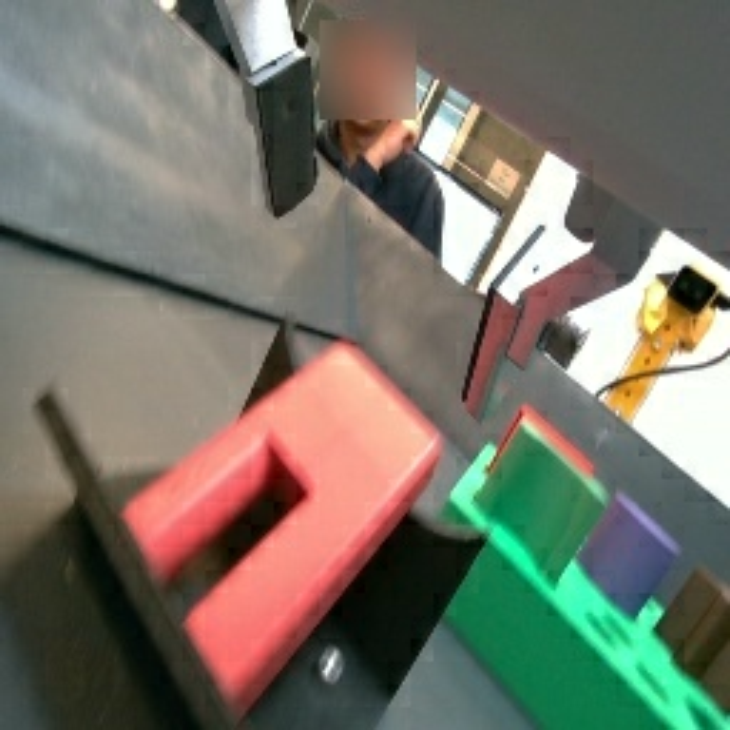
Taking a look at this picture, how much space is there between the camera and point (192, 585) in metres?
0.162

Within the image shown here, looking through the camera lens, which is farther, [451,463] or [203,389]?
[451,463]

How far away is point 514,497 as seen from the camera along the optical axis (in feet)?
0.940

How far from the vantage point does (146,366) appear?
0.266 m

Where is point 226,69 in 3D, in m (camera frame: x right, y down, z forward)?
(-0.142, -0.242, 0.483)

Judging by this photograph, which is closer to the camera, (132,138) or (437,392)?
(132,138)

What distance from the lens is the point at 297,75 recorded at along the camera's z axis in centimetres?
13.9

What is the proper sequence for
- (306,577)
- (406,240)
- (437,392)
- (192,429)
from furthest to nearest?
(406,240)
(437,392)
(192,429)
(306,577)

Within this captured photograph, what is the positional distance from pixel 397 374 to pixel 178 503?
0.516 metres

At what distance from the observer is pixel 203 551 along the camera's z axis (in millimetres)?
177

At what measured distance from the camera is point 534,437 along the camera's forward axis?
10.83 inches

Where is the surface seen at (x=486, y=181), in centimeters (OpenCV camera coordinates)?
(80.4, -85.6, 275.1)

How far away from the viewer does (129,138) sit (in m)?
0.353

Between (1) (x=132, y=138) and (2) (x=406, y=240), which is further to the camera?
(2) (x=406, y=240)

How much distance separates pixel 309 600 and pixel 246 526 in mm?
62

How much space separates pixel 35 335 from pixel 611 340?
7.704 ft

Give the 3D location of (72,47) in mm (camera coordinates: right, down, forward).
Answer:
(-206, -174, 320)

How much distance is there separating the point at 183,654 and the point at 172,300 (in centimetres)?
29.3

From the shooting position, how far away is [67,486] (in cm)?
16.9

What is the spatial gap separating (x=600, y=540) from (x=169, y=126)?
1.439ft

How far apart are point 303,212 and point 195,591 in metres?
0.471

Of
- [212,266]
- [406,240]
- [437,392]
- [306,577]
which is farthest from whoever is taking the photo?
[406,240]

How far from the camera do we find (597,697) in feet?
0.784
